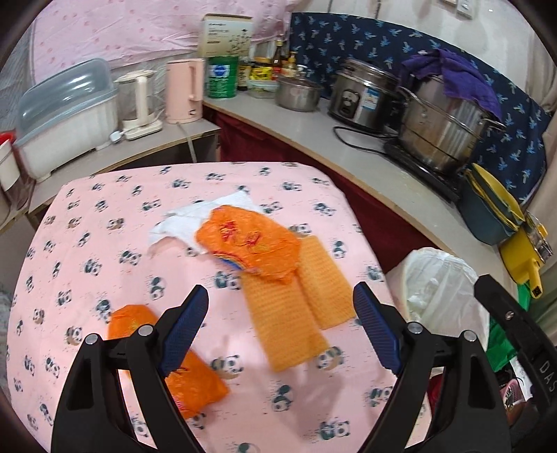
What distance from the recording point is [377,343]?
0.077 m

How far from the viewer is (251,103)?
0.724m

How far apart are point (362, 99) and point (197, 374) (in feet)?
2.708

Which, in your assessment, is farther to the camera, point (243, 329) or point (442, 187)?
point (442, 187)

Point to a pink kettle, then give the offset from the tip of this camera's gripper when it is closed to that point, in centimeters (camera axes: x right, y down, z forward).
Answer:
(185, 90), offset (-32.3, -49.9, 44.5)

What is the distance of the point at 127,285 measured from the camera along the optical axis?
22.8cm

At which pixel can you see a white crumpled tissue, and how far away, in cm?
(180, 222), 27.2 cm

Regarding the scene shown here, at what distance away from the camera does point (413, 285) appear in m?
0.396

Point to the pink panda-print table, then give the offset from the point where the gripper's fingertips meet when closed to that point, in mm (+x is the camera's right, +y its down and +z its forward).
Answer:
(104, 244), offset (-283, -6, 131)

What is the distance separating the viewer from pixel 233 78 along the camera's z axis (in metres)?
0.701

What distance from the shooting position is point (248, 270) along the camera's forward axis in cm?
25.0

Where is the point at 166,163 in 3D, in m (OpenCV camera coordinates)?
(-0.356, -0.196, 0.590)

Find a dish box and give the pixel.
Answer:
[66,114]

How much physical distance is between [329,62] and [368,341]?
119.4 centimetres

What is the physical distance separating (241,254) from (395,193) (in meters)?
0.377

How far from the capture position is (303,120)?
0.661m

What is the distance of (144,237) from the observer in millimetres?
288

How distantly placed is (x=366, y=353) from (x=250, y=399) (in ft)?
0.485

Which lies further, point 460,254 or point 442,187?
point 442,187

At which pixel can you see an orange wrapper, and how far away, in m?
(250, 244), 0.270 m

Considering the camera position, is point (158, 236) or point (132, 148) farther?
point (132, 148)

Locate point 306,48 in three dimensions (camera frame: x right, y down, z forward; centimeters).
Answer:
(15.2, -97.6, 87.0)
